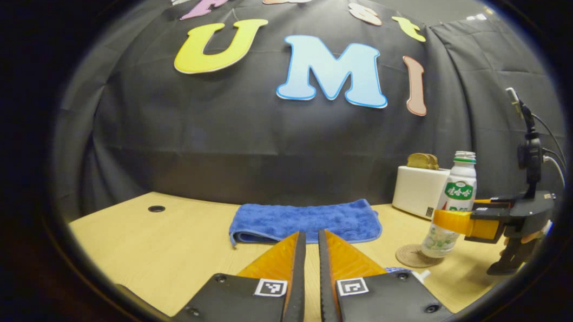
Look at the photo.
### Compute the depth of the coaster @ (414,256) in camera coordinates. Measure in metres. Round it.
0.22 metres or so.

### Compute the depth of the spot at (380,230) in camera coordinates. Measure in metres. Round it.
0.36 metres or so.

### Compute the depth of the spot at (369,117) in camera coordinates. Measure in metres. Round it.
0.55 metres or so.

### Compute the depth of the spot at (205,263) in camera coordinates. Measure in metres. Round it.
0.24 metres or so.

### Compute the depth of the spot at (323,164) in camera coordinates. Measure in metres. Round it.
0.58 metres or so.

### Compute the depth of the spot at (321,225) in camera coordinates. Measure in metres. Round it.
0.40 metres or so.

